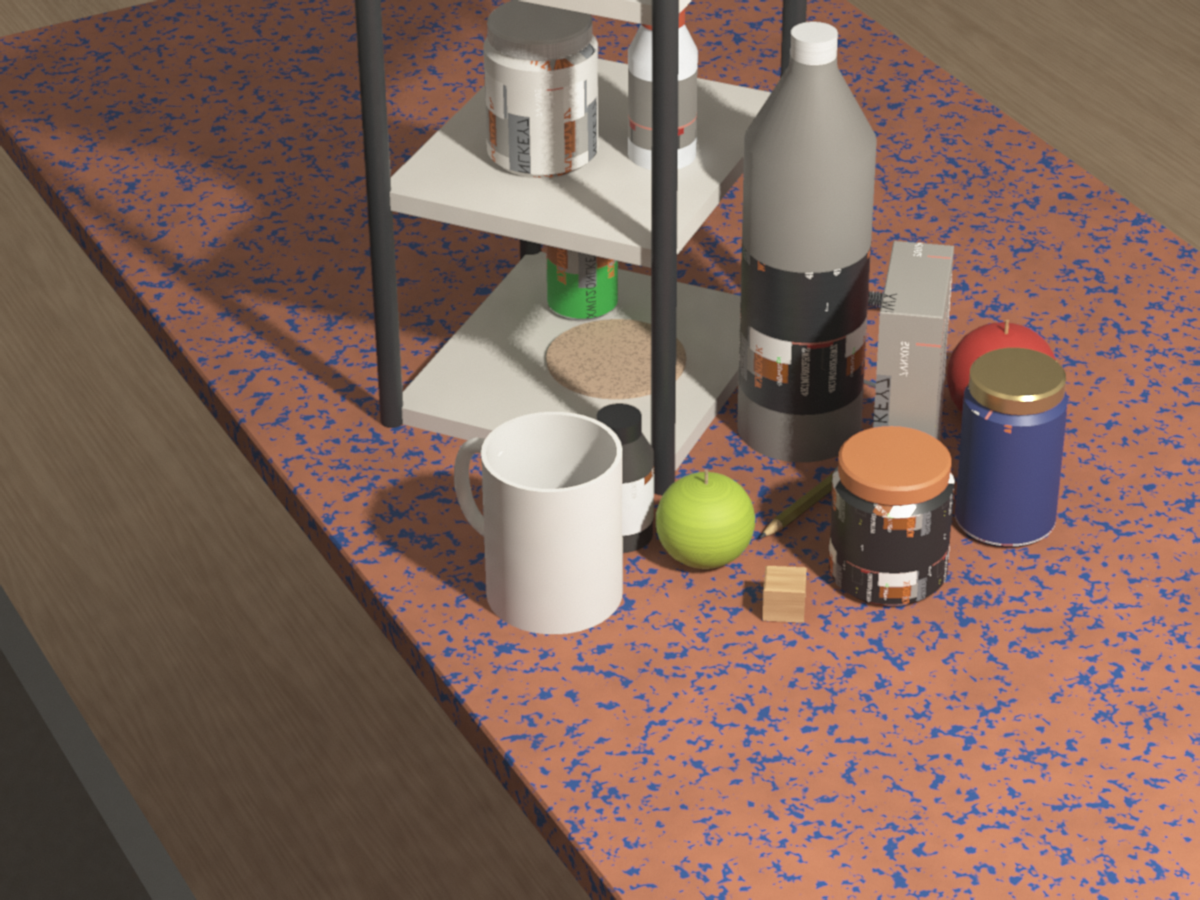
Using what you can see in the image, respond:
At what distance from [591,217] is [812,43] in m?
0.188

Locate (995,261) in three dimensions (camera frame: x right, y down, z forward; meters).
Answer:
(0.307, -0.146, 2.248)

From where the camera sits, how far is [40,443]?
3.213 meters

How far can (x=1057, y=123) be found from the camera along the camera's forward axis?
12.480ft

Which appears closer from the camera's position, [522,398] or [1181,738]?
[1181,738]

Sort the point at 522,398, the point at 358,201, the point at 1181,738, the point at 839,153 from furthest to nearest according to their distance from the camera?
the point at 358,201, the point at 522,398, the point at 839,153, the point at 1181,738

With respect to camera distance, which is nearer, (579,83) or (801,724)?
(801,724)

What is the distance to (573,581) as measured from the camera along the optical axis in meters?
1.849

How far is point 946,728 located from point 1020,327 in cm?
36.7

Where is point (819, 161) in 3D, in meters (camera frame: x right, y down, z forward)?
(0.143, -0.189, 1.894)

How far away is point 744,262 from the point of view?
1972mm

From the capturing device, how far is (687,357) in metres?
2.114

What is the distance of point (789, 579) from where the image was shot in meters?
1.873

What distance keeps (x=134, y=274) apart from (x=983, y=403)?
0.714m

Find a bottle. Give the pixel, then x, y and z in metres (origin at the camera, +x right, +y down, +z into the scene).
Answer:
[805, 258], at (0.137, -0.128, 1.932)

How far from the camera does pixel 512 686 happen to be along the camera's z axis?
1827 millimetres

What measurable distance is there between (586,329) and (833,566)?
333mm

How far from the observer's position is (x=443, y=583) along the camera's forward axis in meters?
1.916

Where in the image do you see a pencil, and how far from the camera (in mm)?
(800,506), 1969 mm
